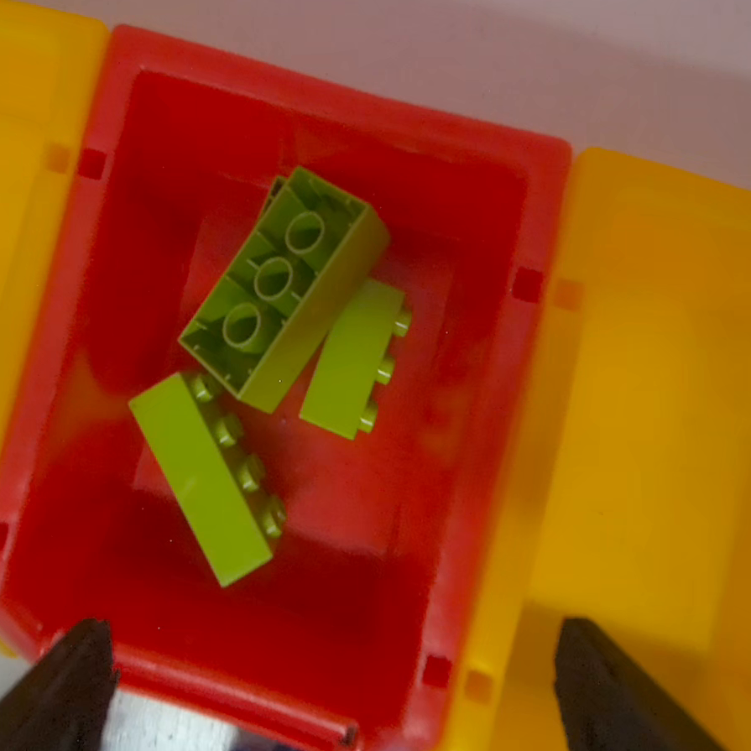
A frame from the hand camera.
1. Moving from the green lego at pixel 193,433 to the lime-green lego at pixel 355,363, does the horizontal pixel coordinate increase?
yes
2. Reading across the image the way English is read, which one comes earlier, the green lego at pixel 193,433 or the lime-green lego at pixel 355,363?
the green lego
